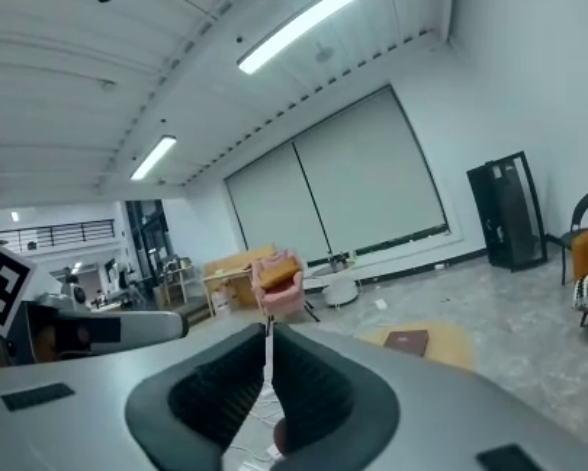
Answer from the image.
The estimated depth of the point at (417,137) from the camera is 2811 mm.
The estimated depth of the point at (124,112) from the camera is 2034 mm.
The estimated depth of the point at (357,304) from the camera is 2766 mm.
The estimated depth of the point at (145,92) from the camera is 1905 mm.
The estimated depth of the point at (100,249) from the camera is 6844 mm.
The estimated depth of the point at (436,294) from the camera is 2219 mm.
